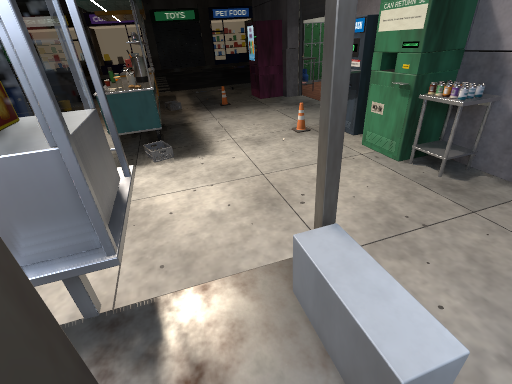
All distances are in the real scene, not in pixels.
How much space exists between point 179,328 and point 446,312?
1649 mm

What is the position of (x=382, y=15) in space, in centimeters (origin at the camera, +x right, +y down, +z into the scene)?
(145.6, -203.1, 310.3)

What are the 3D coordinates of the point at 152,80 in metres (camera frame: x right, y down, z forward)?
(-1.897, -2.044, 4.943)

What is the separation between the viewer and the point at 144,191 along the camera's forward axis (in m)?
3.080

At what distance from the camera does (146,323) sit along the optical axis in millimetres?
556

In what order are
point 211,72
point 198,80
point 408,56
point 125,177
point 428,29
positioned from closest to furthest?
point 125,177 < point 428,29 < point 408,56 < point 198,80 < point 211,72

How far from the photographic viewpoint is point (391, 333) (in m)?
0.342

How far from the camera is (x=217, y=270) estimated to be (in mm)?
1939

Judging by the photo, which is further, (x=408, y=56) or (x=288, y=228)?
(x=408, y=56)

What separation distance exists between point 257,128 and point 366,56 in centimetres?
207.7

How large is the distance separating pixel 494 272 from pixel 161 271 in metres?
2.262

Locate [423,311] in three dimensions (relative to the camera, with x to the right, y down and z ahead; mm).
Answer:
(227, 162, 365)

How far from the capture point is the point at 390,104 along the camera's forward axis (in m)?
3.258

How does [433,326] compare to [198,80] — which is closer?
[433,326]

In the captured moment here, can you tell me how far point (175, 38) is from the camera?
1883.1 cm

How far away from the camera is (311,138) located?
14.142 ft

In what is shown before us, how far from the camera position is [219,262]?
6.589 ft

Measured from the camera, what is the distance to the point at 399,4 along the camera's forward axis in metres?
2.866

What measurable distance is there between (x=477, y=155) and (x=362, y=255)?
3.450 meters

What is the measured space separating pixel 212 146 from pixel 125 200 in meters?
3.704

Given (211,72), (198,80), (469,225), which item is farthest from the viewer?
(211,72)

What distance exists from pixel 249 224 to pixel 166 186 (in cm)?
129.4
